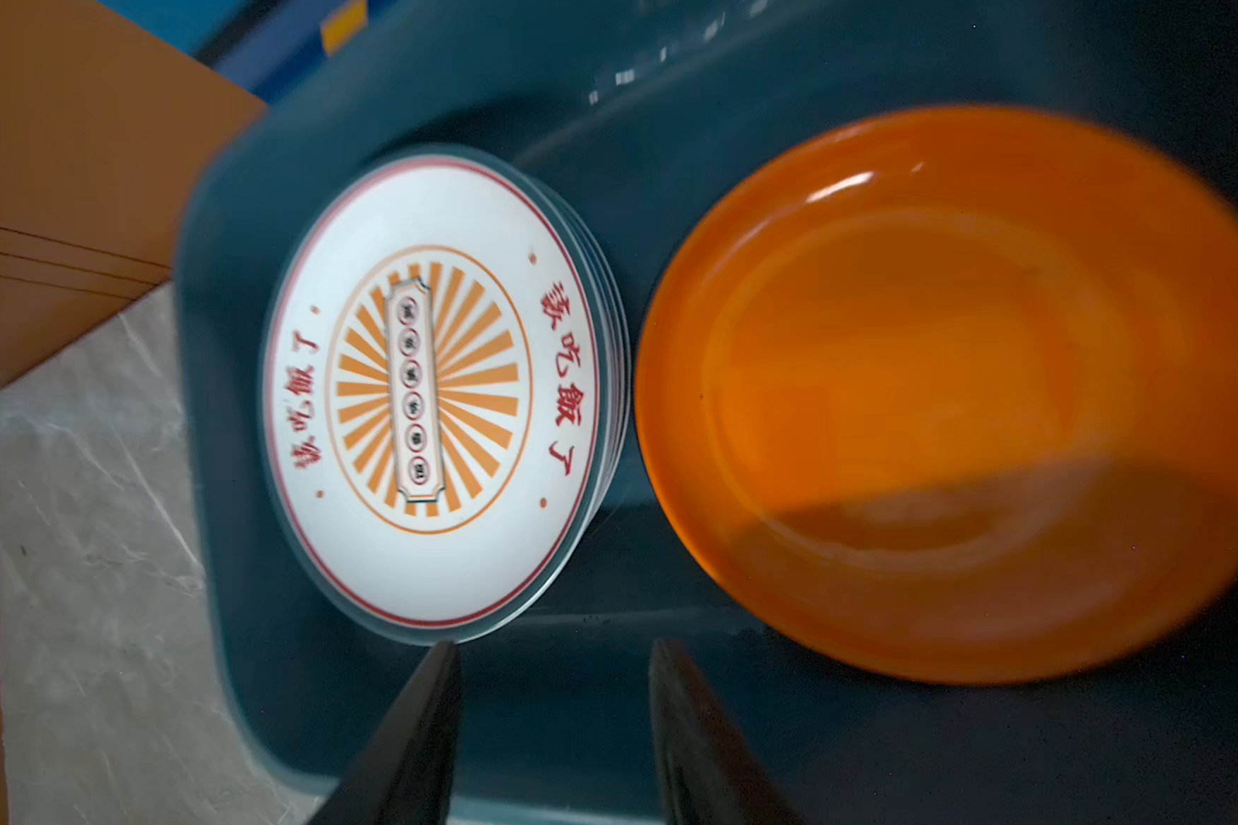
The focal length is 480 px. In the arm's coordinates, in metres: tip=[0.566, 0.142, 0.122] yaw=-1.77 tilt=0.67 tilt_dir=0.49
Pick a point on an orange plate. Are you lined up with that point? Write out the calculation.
Orange plate: pixel (934, 393)
Spot straight below the gripper: (668, 539)
Offset right in the image ≈ 0.083 m
Offset up in the image ≈ 0.052 m
Image right, in the arm's axes = (cos(yaw), sin(yaw)) = (cos(-1.77), sin(-1.77)) = (-0.198, -0.980)
Image up, in the arm's axes = (-sin(yaw), cos(yaw)) = (0.980, -0.198)
Move = offset right · image right + offset up · image up = 0.083 · (-0.198, -0.980) + 0.052 · (0.980, -0.198) = (0.035, -0.092) m
Goal = tip + move = (0.566, 0.142) + (0.035, -0.092) = (0.601, 0.050) m
Length of the move = √(0.035² + (-0.092)²) = 0.098 m
Lined up (within 0.02 m)? 0.098 ≥ 0.02, so no
